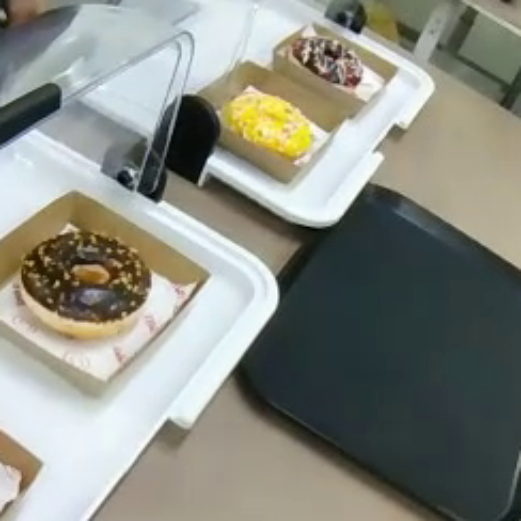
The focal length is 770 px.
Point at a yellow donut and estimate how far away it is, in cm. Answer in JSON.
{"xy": [261, 116], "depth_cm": 74.9}
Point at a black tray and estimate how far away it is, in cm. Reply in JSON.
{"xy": [408, 349], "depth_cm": 63.6}
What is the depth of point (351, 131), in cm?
83.4
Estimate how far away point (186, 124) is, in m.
0.667
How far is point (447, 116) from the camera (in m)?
0.956
